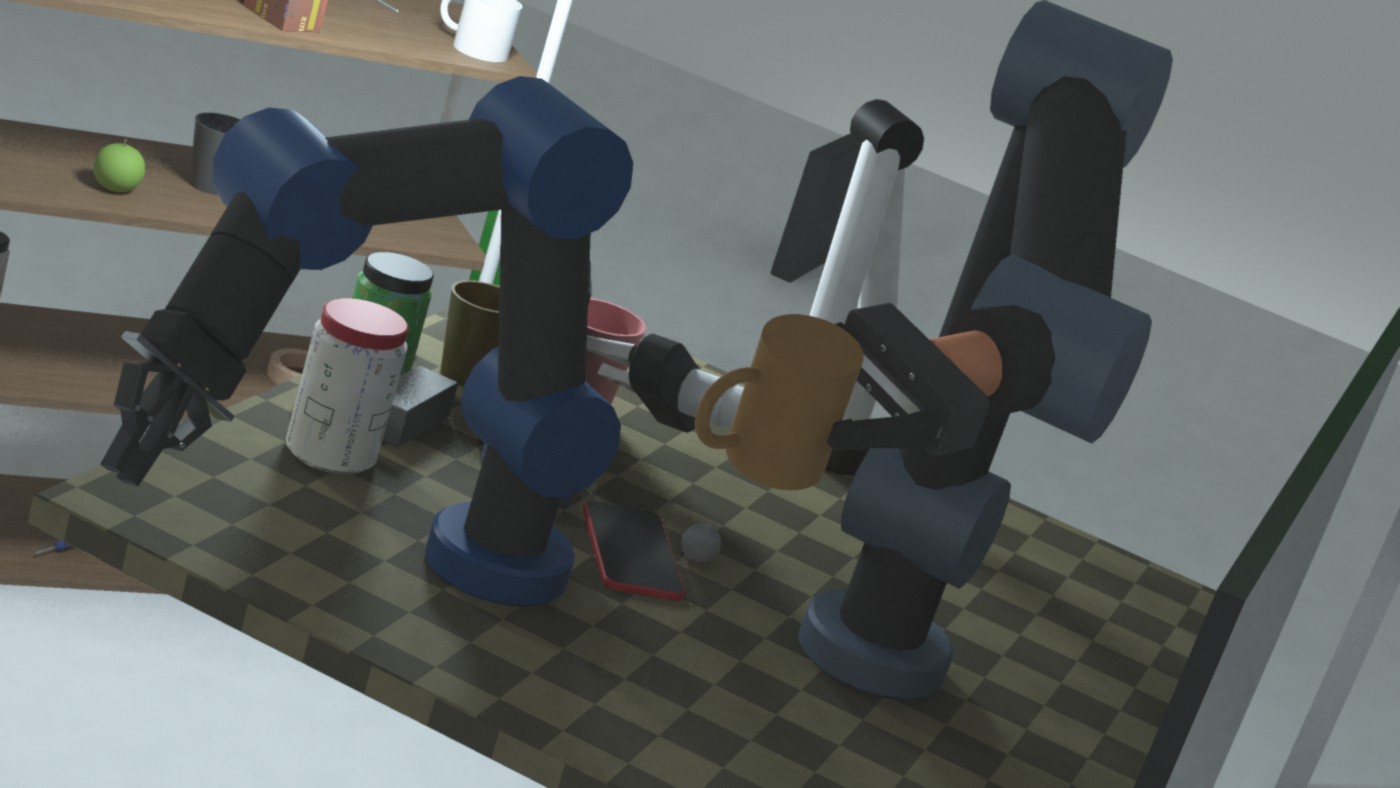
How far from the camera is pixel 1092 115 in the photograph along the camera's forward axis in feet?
6.448

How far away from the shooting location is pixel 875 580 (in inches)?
85.77

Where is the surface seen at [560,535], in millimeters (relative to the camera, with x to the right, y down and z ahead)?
(-122, 124, 2205)

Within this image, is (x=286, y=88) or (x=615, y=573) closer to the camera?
(x=615, y=573)

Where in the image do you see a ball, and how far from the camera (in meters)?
[701, 542], 2.297 meters

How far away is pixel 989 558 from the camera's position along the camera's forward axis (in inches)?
99.32

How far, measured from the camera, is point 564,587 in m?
2.172

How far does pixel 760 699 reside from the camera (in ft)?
6.938

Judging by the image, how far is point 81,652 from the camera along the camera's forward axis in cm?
343.2

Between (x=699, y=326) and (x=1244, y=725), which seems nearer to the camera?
(x=1244, y=725)

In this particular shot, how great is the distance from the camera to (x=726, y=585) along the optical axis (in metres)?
2.292

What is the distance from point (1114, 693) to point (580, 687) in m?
0.558

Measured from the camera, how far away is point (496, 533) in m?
2.134

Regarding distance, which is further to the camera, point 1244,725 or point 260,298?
point 1244,725

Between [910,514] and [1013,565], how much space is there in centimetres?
41.7

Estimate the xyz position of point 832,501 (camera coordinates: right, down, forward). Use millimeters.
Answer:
(133, 108, 2537)

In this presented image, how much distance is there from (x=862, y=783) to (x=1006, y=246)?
45.2cm

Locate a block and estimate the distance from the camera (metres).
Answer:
(418, 405), 2.358 metres

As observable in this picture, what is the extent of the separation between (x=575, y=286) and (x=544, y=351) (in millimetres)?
61
